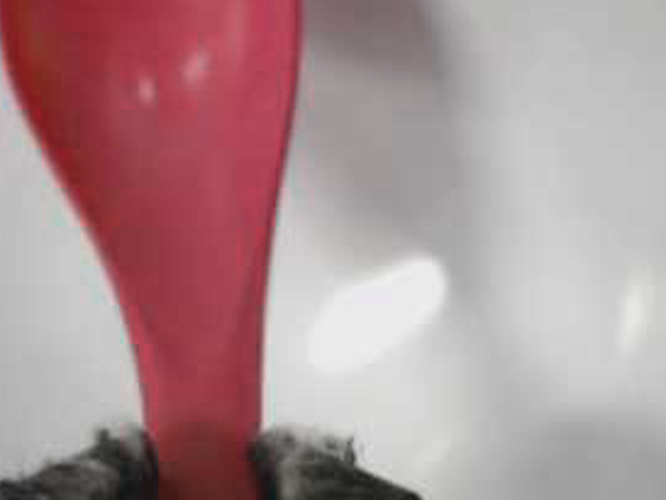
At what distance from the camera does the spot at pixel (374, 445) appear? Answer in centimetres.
~22.0 centimetres
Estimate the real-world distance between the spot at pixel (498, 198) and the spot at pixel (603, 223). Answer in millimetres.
~18 millimetres
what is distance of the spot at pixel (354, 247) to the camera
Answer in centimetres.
~22.2 centimetres
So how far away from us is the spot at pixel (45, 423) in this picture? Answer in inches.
~8.9 inches
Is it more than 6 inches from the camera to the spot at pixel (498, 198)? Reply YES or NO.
YES
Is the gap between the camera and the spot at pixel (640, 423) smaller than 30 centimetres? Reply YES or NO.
YES
